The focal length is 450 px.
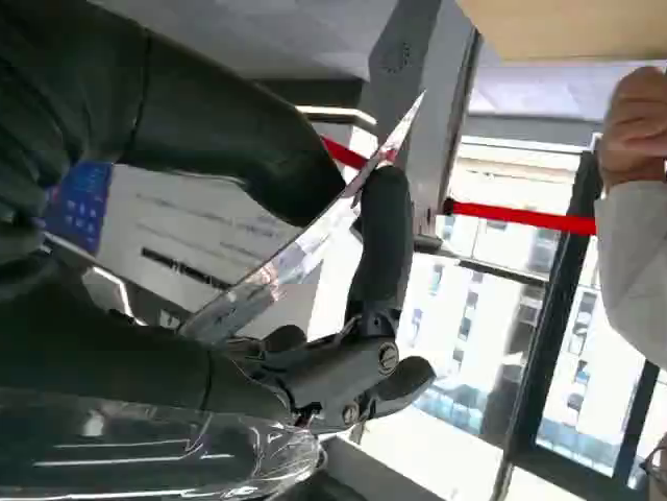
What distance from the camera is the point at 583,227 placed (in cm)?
129.7

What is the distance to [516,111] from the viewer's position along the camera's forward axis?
3.034 meters

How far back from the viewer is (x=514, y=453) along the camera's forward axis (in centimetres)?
307.3

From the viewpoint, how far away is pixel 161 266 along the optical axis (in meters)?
4.357

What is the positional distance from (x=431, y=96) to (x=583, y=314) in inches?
95.02

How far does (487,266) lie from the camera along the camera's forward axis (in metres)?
3.658

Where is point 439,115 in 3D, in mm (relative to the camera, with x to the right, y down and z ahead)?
(314, -399, 1322)

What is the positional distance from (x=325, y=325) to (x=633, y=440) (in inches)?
84.92

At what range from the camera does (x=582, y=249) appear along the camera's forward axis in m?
3.026

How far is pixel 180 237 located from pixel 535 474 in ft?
11.239

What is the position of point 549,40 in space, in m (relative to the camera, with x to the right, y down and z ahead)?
(0.233, -0.227, 0.474)

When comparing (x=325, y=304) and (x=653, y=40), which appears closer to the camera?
(x=653, y=40)

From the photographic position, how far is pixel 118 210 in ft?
15.742

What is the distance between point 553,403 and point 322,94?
276.7cm

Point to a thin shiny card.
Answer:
[301, 252]

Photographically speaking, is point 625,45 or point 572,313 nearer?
point 625,45

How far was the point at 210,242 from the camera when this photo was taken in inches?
155.92

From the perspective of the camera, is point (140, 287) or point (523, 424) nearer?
point (523, 424)
